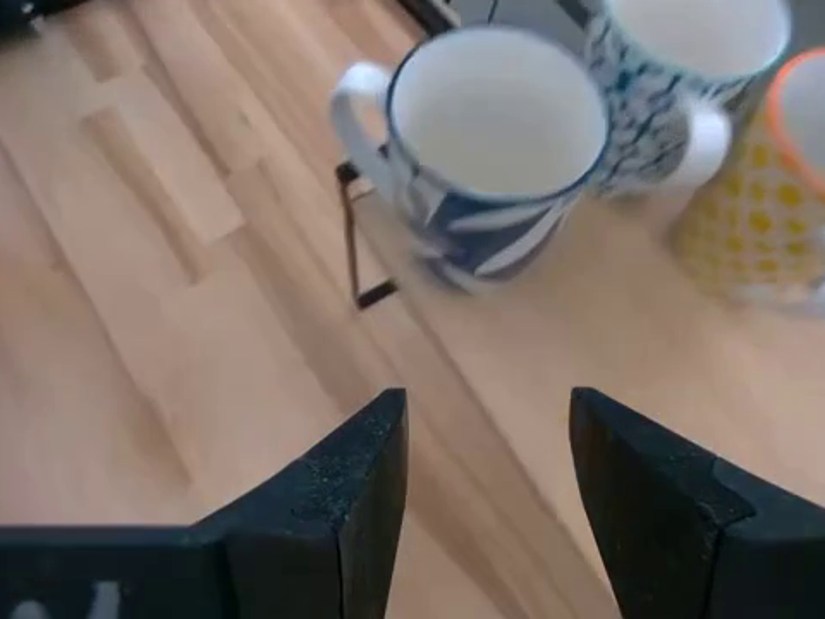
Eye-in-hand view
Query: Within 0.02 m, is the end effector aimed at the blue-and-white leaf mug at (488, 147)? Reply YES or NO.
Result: NO.
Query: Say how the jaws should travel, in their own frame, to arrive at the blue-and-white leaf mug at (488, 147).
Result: 0.009 m right, 0.039 m up and 0.138 m forward.
